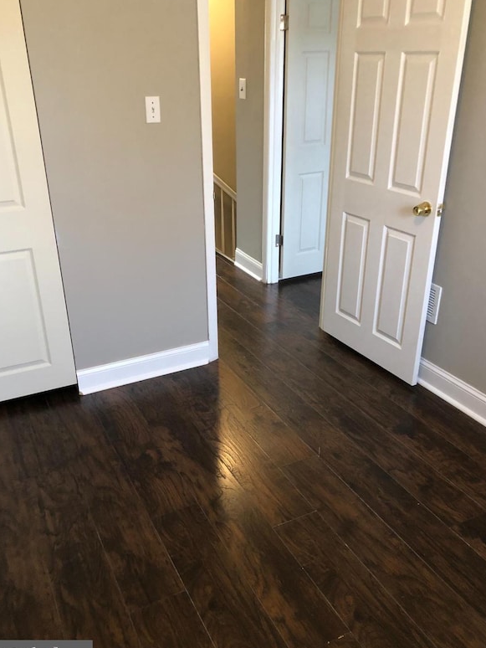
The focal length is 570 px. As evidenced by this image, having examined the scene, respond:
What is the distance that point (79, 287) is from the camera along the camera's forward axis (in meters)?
2.64

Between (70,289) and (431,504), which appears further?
(70,289)

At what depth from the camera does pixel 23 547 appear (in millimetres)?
1939

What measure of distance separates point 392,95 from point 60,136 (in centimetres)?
145

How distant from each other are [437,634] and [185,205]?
1.99 metres

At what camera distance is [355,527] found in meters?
2.02

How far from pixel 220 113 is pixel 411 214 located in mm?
2269

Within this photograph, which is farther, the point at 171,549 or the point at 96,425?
the point at 96,425

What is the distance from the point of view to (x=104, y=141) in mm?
2452

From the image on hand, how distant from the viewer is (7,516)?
2.07 meters

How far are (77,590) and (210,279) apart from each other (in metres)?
1.59

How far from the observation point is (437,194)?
244cm

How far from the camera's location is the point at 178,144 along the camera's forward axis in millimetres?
2596

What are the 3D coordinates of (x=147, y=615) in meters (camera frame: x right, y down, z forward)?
(-0.28, 0.87, 1.71)

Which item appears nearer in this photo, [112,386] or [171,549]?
[171,549]

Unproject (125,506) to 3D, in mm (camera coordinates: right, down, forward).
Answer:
(-433, 675, 2118)

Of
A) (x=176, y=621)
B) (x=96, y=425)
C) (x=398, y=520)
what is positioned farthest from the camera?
(x=96, y=425)

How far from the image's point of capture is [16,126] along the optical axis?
7.44 ft

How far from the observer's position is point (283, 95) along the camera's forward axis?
363 cm

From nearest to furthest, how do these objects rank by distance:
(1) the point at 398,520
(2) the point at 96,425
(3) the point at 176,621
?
(3) the point at 176,621
(1) the point at 398,520
(2) the point at 96,425

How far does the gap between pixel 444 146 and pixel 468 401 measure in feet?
3.75

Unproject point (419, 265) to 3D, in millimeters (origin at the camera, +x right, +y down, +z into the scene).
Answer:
(806, -266, 2610)

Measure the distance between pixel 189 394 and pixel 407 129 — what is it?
1583mm
